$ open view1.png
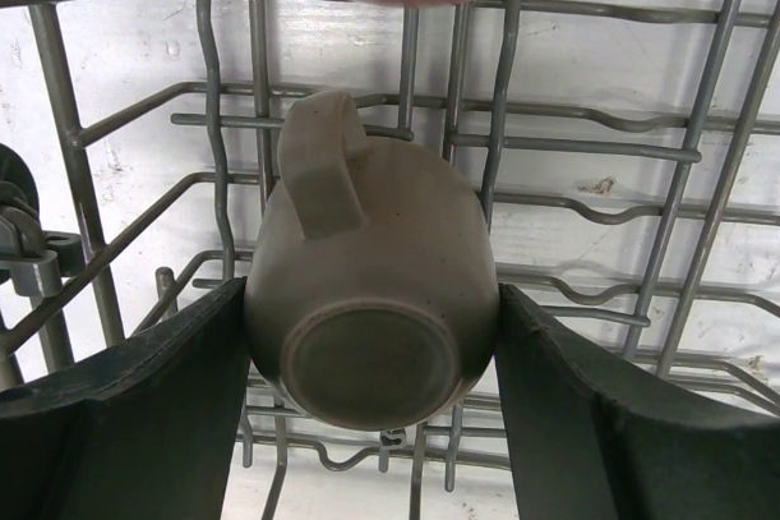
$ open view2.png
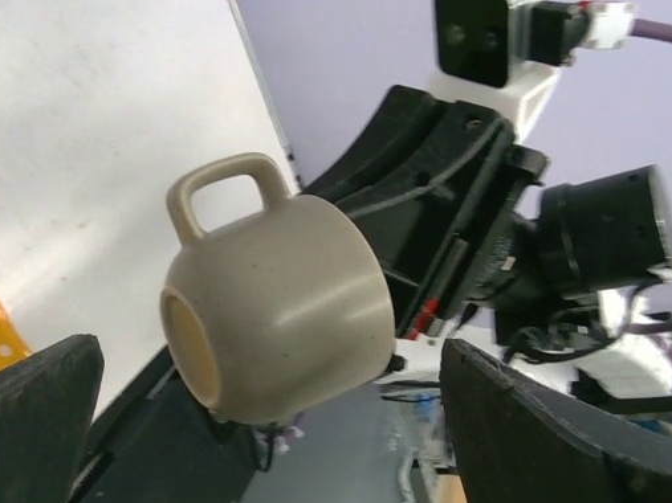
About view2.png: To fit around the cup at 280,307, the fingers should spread 6.9 centimeters.
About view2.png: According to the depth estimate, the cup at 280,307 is 15.5 centimeters from the camera.
